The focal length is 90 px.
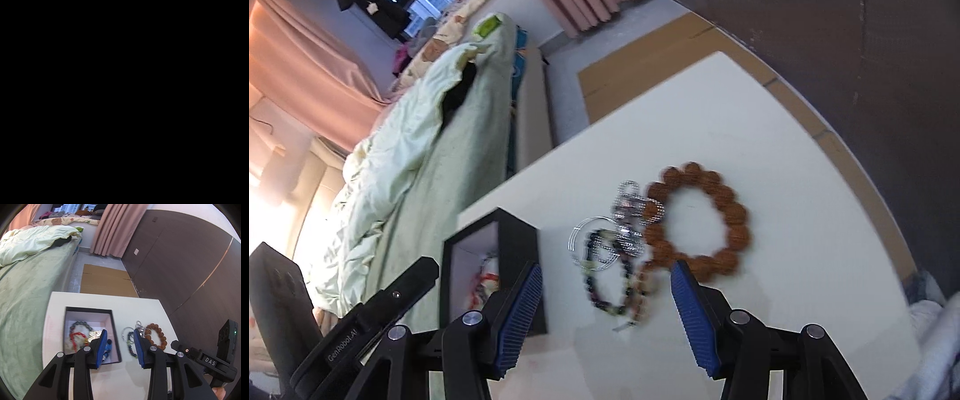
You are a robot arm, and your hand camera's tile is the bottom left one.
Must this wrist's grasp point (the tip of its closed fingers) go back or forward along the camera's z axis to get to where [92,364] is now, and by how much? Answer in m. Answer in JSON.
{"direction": "back", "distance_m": 0.067}

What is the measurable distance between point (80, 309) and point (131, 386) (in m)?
0.22

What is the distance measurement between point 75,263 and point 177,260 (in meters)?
1.27

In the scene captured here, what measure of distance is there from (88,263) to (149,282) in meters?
0.93

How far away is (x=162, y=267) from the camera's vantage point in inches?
31.54

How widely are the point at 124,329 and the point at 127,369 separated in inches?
4.58

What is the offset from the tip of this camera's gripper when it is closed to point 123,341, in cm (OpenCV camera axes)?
(0.8, 5.7, 11.0)

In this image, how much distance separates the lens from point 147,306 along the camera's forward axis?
1.213 feet

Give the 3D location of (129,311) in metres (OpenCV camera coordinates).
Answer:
(0.032, 0.013, 0.316)

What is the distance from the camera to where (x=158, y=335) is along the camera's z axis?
29.9 centimetres

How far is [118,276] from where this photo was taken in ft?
4.14

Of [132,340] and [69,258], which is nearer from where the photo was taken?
[132,340]

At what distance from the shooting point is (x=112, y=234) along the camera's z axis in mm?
1136

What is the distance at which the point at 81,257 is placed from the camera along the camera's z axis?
49.60 inches

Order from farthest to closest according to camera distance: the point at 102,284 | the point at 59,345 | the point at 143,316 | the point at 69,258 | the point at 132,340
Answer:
1. the point at 102,284
2. the point at 69,258
3. the point at 143,316
4. the point at 132,340
5. the point at 59,345

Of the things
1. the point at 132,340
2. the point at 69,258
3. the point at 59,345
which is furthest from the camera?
the point at 69,258

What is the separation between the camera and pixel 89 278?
102.8 cm

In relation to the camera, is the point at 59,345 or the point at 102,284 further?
the point at 102,284

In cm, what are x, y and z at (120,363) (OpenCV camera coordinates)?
(0.1, 13.9, 19.8)

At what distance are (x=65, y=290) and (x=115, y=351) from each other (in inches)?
23.37

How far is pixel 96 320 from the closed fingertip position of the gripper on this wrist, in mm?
121

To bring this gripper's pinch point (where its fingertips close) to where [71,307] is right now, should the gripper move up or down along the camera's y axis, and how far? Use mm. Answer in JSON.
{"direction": "up", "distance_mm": 35}

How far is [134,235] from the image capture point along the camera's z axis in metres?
1.24

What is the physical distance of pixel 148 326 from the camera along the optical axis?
11.26 inches

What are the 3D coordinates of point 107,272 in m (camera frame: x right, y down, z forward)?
(-0.185, -0.488, 1.232)

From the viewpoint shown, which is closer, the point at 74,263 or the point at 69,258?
the point at 69,258

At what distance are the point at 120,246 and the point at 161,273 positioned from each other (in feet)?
3.31
